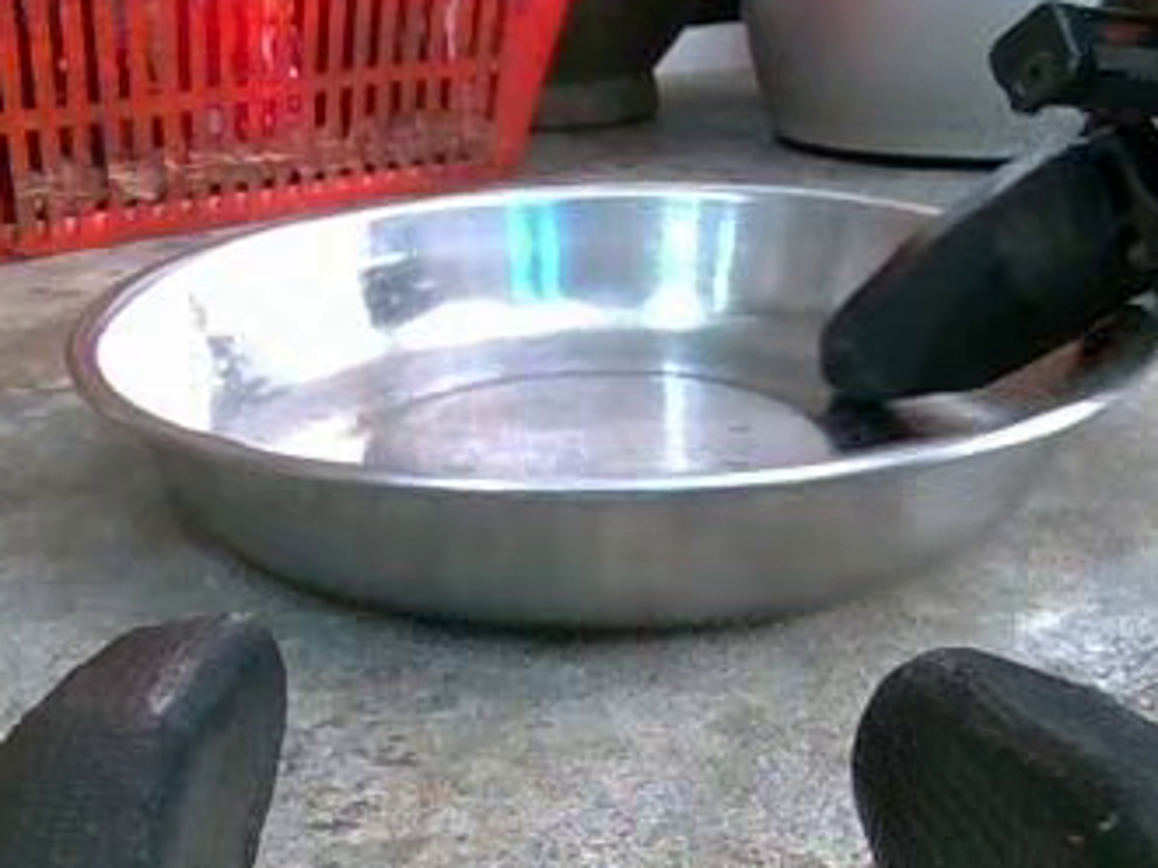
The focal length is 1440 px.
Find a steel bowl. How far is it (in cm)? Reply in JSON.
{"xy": [526, 407], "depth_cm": 27.0}
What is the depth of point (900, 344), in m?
0.241
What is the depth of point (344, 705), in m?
0.176
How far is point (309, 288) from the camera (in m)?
0.284
